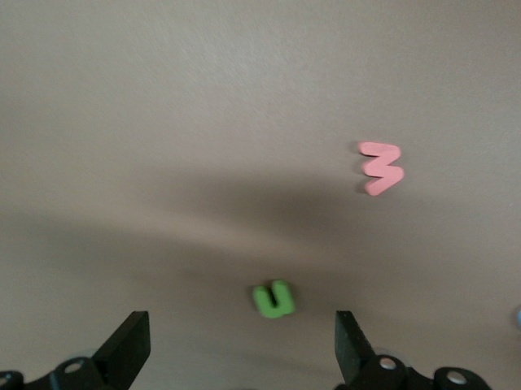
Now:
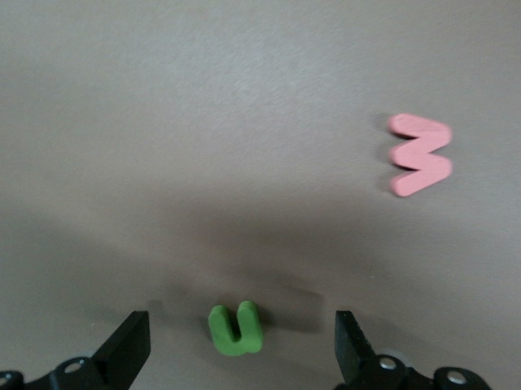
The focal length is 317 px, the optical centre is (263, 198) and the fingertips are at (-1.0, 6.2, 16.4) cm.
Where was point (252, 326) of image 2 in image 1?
[286, 296]
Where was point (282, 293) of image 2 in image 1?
[303, 271]
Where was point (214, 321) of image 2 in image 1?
[258, 296]
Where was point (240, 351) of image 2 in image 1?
[279, 313]
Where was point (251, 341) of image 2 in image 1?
[286, 306]
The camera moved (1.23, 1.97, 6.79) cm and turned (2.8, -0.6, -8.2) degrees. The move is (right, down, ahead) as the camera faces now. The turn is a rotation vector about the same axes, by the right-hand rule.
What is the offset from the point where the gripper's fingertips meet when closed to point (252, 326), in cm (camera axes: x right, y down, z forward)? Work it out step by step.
In image 1: (286, 296)
Lens distortion: small
Without the rotation = (286, 296) rotated by (-2.8, 0.6, 8.2) degrees = (274, 316)
Parallax in x = 274 - 252 = 22 px
Pixels from centre = 274 - 263 = 11 px
Depth = (focal length * move right - pixels from centre * move ahead) / parallax = (317 * 1.23 - 11 * 6.79) / 22 = (389.91 - 74.69) / 22 = 315.22 / 22 = 14.3 cm
Right of the camera = (x - centre x) * depth / focal length = (252 - 263) * 14.3 / 317 = -0.5 cm
Down from the camera = (y - centre y) * depth / focal length = (326 - 198) * 14.3 / 317 = 5.8 cm
From the fingertips = (right, down, depth) - fingertips = (-0.5, 5.8, 14.3) - (-1.0, 6.2, 16.4) = (0.5, -0.4, -2.1) cm
Would the fingertips close on that exact spot? yes
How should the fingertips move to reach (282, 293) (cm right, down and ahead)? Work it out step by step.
In image 1: (303, 271)
Lens distortion: small, but the shift is too small to rely on once the turn is undone
Depth ~ 15.6 cm
Right of the camera = (x - centre x) * depth / focal length = (282 - 263) * 15.6 / 317 = 0.9 cm
Down from the camera = (y - centre y) * depth / focal length = (293 - 198) * 15.6 / 317 = 4.7 cm
From the fingertips = (right, down, depth) - fingertips = (0.9, 4.7, 15.6) - (-1.0, 6.2, 16.4) = (1.9, -1.5, -0.8) cm
Would the fingertips close on that exact spot? maybe
